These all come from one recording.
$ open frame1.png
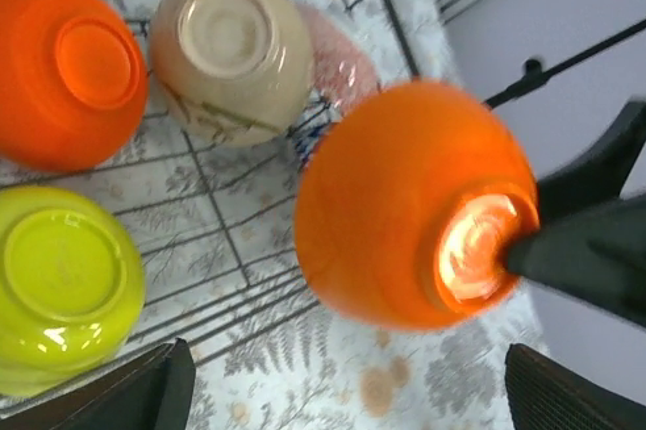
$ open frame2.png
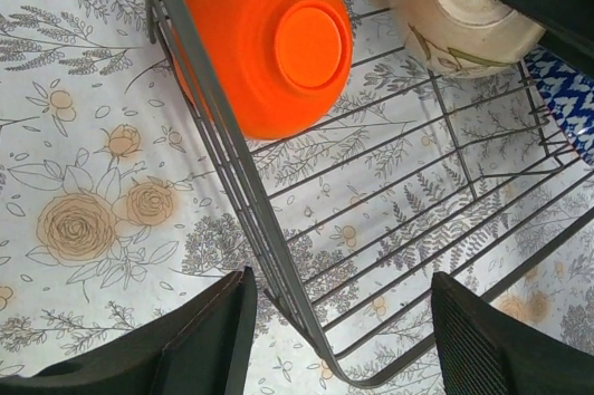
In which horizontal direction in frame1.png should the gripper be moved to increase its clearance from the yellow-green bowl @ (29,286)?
right
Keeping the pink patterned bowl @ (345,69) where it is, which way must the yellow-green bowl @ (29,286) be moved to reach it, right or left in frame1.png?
right
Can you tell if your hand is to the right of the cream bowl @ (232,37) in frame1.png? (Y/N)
Y
